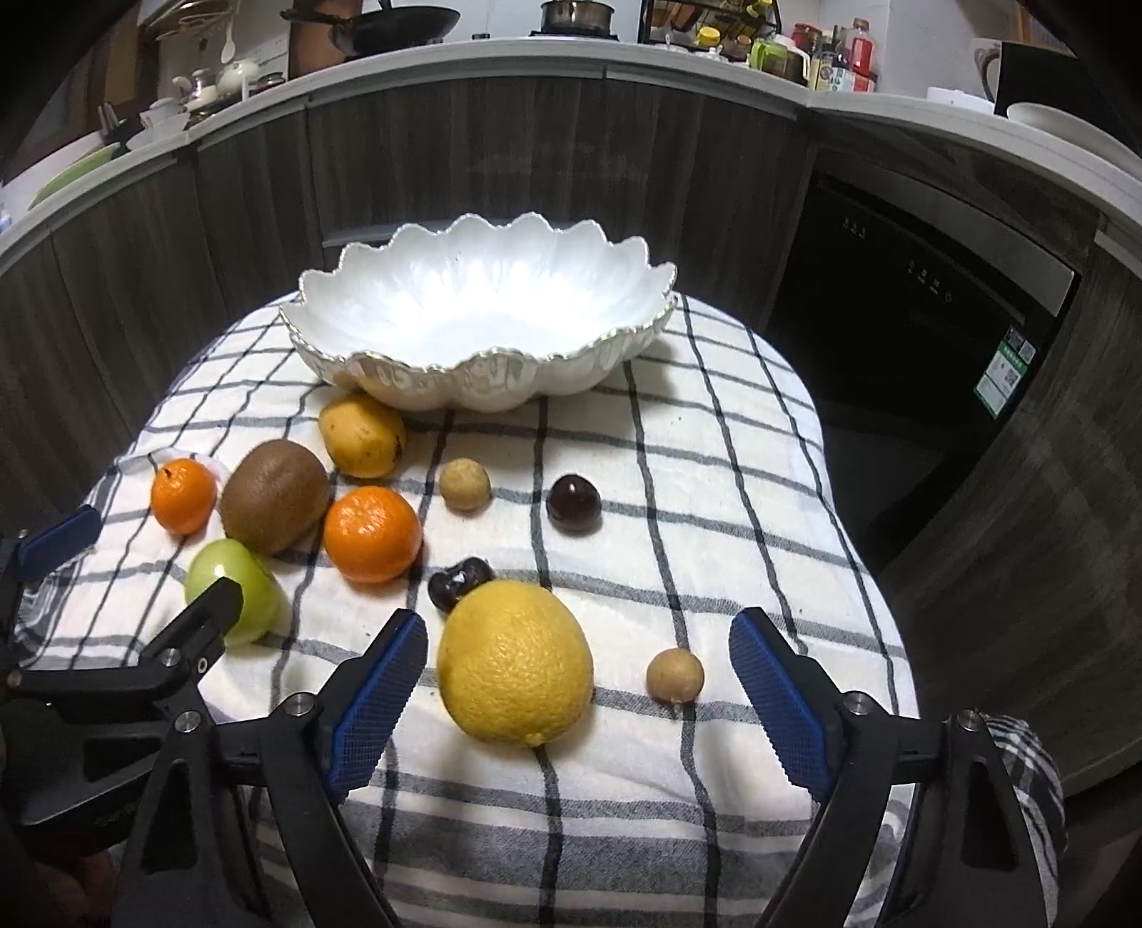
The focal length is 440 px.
<question>In 'from the camera, the lemon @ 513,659 is on the ___ of the green fruit @ 223,559', which option is correct, right or left?</question>
<answer>Right</answer>
<question>After swapping the lemon with the green fruit @ 223,559, is the lemon on the right or left side of the green fruit @ 223,559, as seen by the camera?</question>
<answer>Left</answer>
<question>If depth is the z coordinate along the optical axis, pointing away from the lens, is the depth of the small tan fruit @ 465,487 higher than that of the green fruit @ 223,559?</question>
<answer>Yes</answer>
